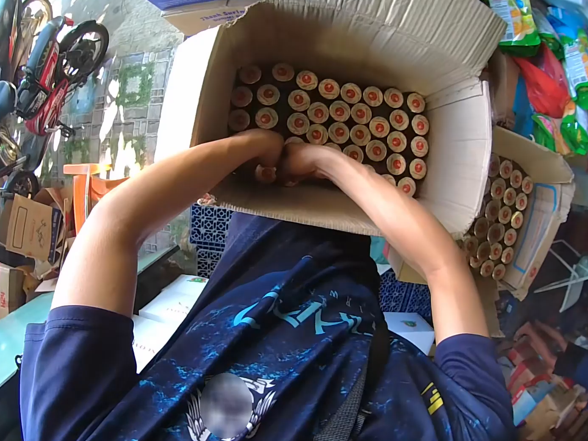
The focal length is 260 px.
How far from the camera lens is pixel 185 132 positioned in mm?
326

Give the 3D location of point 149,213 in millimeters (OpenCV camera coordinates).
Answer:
(-137, -6, 221)

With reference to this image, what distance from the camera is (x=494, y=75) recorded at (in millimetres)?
446

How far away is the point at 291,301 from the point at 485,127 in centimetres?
42.1

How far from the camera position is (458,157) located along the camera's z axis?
1.415 feet

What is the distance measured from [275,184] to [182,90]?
0.932ft

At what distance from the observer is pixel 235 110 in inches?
20.58

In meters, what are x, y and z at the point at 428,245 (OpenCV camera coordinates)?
(0.166, 0.032, 0.291)

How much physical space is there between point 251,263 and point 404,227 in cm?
19.6

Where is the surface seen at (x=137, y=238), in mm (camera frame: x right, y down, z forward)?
(-144, 17, 211)

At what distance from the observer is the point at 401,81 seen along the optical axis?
1.611ft

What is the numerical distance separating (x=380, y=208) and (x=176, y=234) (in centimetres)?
145.4

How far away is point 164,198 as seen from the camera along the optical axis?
0.235 m

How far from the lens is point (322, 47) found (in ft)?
1.439

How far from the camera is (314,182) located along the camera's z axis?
605 millimetres

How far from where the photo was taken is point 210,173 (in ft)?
0.941

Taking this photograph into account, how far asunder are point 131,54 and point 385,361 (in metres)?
2.015

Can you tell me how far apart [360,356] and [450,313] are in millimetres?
119
